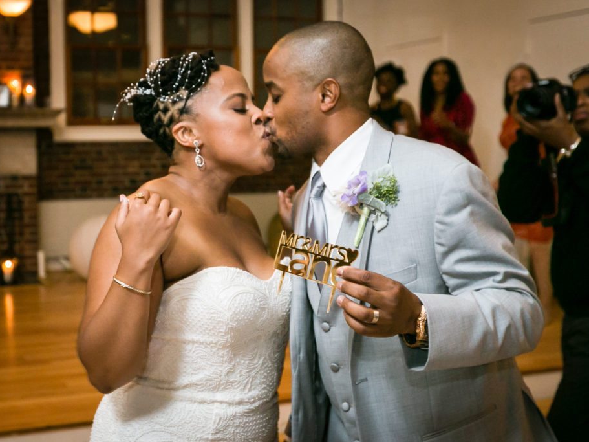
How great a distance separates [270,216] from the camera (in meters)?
9.23

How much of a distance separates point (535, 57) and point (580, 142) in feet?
14.2

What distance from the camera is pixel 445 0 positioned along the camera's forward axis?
7.92 meters

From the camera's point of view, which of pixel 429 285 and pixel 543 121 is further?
pixel 543 121

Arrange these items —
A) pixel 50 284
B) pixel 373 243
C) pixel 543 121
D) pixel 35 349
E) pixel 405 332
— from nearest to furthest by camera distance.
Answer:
pixel 405 332, pixel 373 243, pixel 543 121, pixel 35 349, pixel 50 284

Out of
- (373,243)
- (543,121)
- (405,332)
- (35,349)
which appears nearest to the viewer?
(405,332)

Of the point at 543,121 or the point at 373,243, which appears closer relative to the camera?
the point at 373,243

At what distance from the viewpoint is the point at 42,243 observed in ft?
27.9

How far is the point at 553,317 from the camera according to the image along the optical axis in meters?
5.82

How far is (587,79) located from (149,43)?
22.1 feet

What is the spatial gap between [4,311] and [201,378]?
16.0 feet

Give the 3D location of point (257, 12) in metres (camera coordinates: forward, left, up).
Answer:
(9.23, 0.46, 2.58)

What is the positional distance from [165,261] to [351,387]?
584mm

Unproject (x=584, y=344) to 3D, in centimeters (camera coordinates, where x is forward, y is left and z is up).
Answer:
(281, -109, -47)

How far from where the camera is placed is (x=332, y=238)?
1896mm

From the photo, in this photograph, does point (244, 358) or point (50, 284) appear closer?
point (244, 358)

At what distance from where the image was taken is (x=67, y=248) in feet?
28.2

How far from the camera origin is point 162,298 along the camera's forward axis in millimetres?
1978

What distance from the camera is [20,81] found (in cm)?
798

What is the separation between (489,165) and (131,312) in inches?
249

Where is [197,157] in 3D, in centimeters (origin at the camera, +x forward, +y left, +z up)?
(217, 28, 18)

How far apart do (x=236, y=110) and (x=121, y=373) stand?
811 mm

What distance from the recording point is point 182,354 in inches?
78.1
